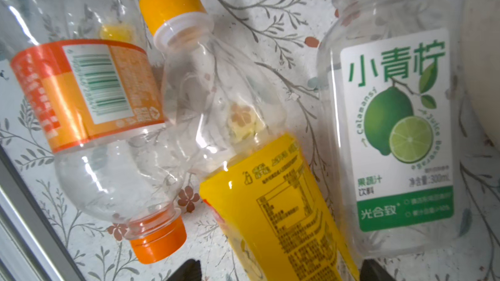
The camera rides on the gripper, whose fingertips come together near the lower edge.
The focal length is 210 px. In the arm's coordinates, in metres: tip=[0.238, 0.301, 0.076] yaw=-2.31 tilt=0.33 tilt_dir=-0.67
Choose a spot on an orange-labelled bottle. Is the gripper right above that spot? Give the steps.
Orange-labelled bottle: pixel (91, 100)
Going straight down, the gripper lands at: (279, 263)
Error right in the picture ~ -0.087 m
Error up in the picture ~ 0.071 m
Picture right, in the arm's axes = (cos(yaw), sin(yaw)) = (cos(-2.31), sin(-2.31)) = (-0.674, -0.739)
Picture up, in the arm's axes = (-sin(yaw), cos(yaw)) = (0.739, -0.674)
Move = error right * picture right + error up * picture up = -0.087 * (-0.674, -0.739) + 0.071 * (0.739, -0.674) = (0.111, 0.016) m
Target = tip + move = (0.238, 0.301) + (0.111, 0.016) = (0.349, 0.317) m
Length of the move = sqrt(0.111**2 + 0.016**2) = 0.112 m
Lined up (within 0.02 m)? 0.112 >= 0.02, so no
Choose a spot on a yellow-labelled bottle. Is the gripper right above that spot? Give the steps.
Yellow-labelled bottle: pixel (277, 212)
Going straight down, the gripper lands at: (279, 263)
Error right in the picture ~ -0.001 m
Error up in the picture ~ 0.023 m
Picture right, in the arm's axes = (cos(yaw), sin(yaw)) = (cos(-2.31), sin(-2.31)) = (-0.674, -0.739)
Picture up, in the arm's axes = (-sin(yaw), cos(yaw)) = (0.739, -0.674)
Move = error right * picture right + error up * picture up = -0.001 * (-0.674, -0.739) + 0.023 * (0.739, -0.674) = (0.018, -0.015) m
Target = tip + move = (0.238, 0.301) + (0.018, -0.015) = (0.256, 0.286) m
Length of the move = sqrt(0.018**2 + (-0.015)**2) = 0.023 m
Lined up (within 0.02 m)? 0.023 >= 0.02, so no
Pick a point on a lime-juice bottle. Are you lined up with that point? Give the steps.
Lime-juice bottle: pixel (396, 132)
Going straight down, the gripper lands at: (279, 263)
Error right in the picture ~ 0.061 m
Error up in the picture ~ 0.057 m
Picture right, in the arm's axes = (cos(yaw), sin(yaw)) = (cos(-2.31), sin(-2.31)) = (-0.674, -0.739)
Picture up, in the arm's axes = (-sin(yaw), cos(yaw)) = (0.739, -0.674)
Move = error right * picture right + error up * picture up = 0.061 * (-0.674, -0.739) + 0.057 * (0.739, -0.674) = (0.001, -0.083) m
Target = tip + move = (0.238, 0.301) + (0.001, -0.083) = (0.239, 0.218) m
Length of the move = sqrt(0.001**2 + (-0.083)**2) = 0.083 m
Lined up (within 0.02 m)? 0.083 >= 0.02, so no
